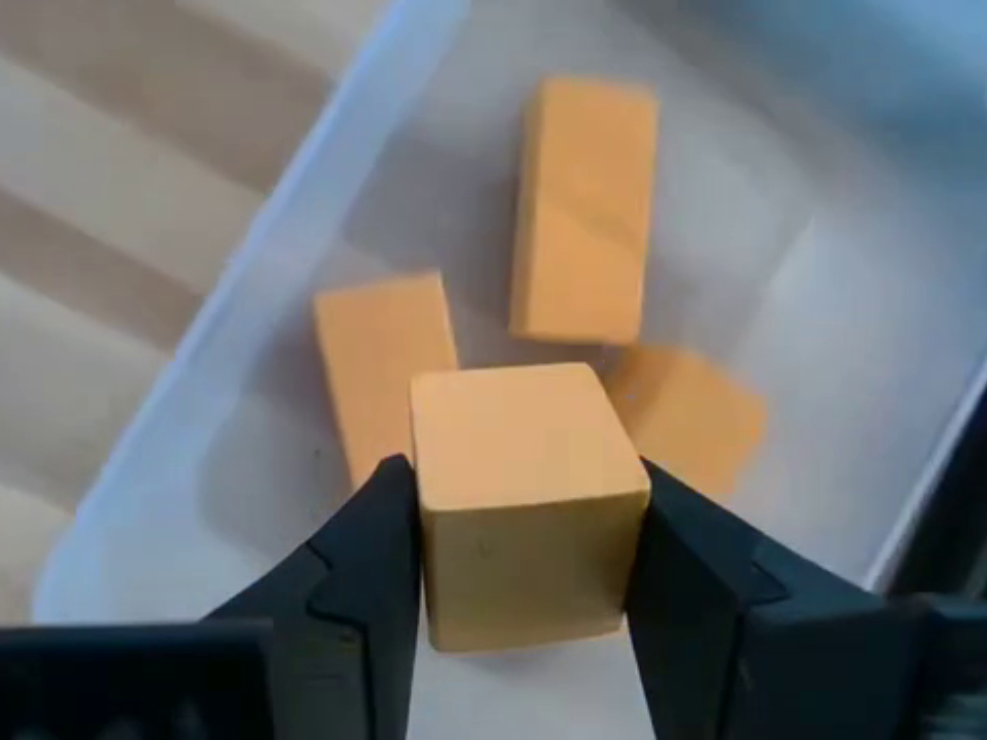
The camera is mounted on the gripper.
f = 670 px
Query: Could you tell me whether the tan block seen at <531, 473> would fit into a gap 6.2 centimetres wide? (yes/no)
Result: yes
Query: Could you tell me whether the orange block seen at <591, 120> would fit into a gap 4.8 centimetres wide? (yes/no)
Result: yes
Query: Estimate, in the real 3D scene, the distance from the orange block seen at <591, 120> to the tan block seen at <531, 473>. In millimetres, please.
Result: 103 millimetres
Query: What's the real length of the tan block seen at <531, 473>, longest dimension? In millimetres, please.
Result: 41 millimetres
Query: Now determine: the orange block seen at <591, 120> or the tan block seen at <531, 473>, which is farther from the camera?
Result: the orange block
